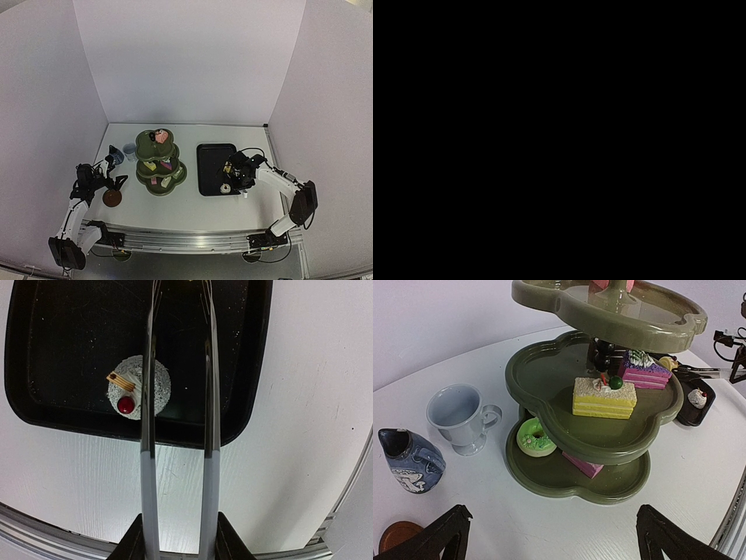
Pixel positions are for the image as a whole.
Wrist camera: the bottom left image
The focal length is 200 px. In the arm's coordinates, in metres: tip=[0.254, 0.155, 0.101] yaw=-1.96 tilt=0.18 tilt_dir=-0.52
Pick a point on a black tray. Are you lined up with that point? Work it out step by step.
Black tray: at (58, 338)
Spot straight below the gripper: (178, 442)
Error right in the image ≈ -0.115 m
Error up in the image ≈ 0.111 m
Image right, in the arm's axes = (cos(yaw), sin(yaw)) = (cos(-1.96), sin(-1.96)) = (-0.379, -0.925)
Image up, in the arm's axes = (-sin(yaw), cos(yaw)) = (0.925, -0.379)
Move = error right · image right + error up · image up = -0.115 · (-0.379, -0.925) + 0.111 · (0.925, -0.379) = (0.146, 0.064) m
Goal = tip + move = (0.254, 0.155) + (0.146, 0.064) = (0.400, 0.219) m
Length of the move = √(0.146² + 0.064²) = 0.159 m
Lined up (within 0.02 m)? 0.159 ≥ 0.02, so no
